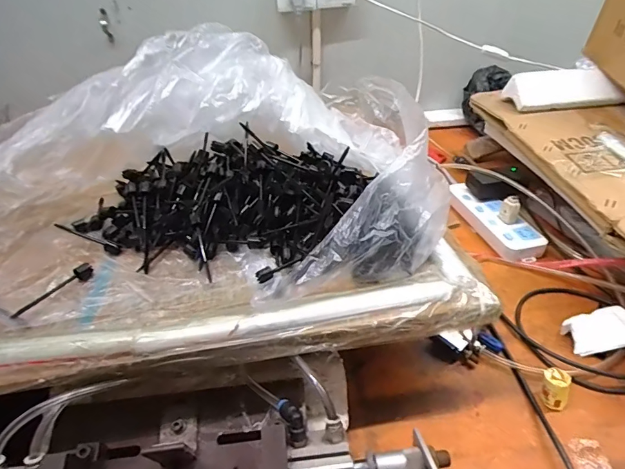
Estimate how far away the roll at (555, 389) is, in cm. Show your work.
Edge pixels: (557, 367), (553, 411)
True span ≈ 4.8 cm
Apparent span = √((557 - 553)² + (411 - 367)²) = 44 px
Focal length ≈ 410 px
Depth = focal length · true span / apparent span = 410 · 4.8 / 44 = 44.7 cm
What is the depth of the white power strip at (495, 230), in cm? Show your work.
Edge pixels: (450, 185), (537, 258)
True span ≈ 19.9 cm
Apparent span = √((537 - 450)² + (258 - 185)²) = 114 px
Depth = focal length · true span / apparent span = 410 · 19.9 / 114 = 71.6 cm
